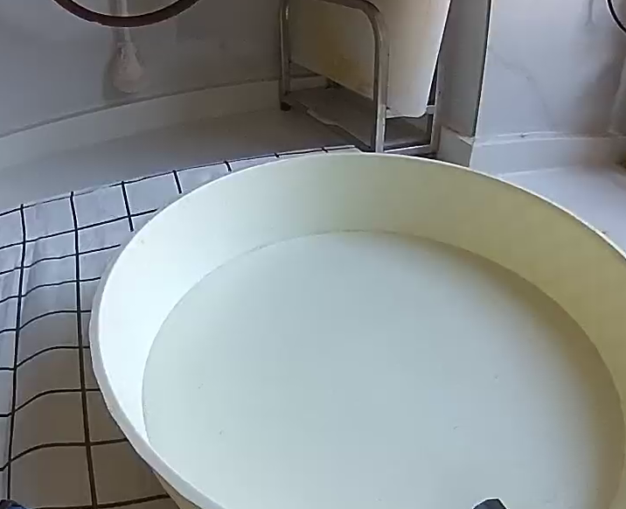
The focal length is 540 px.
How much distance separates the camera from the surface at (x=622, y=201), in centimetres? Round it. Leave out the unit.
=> 55
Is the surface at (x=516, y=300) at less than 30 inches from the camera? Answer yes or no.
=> Yes.
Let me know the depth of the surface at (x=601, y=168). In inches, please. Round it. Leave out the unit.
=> 24
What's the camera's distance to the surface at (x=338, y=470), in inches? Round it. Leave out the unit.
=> 9
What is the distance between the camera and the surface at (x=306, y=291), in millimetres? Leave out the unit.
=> 329
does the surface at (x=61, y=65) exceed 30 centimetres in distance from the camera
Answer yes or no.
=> Yes.
